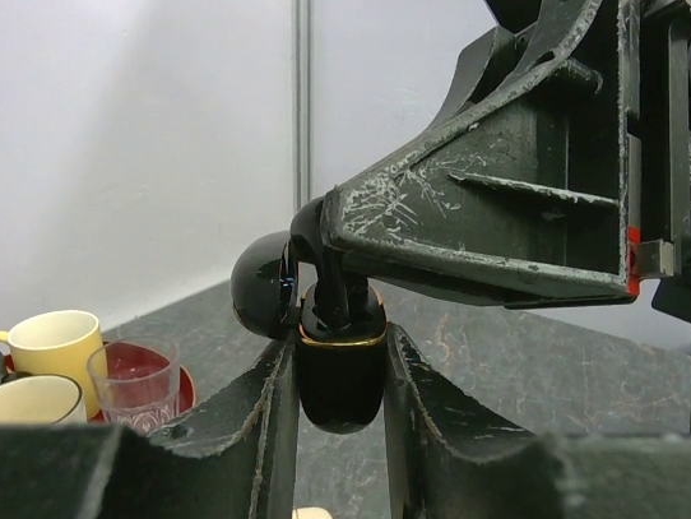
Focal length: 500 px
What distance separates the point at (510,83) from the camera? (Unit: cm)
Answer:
13.8
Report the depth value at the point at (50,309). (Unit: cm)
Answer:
66.7
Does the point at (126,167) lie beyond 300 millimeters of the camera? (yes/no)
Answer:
Yes
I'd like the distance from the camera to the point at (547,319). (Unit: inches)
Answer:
30.5
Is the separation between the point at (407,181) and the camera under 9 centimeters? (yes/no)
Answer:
No
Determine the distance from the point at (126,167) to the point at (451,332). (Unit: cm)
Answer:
52.7
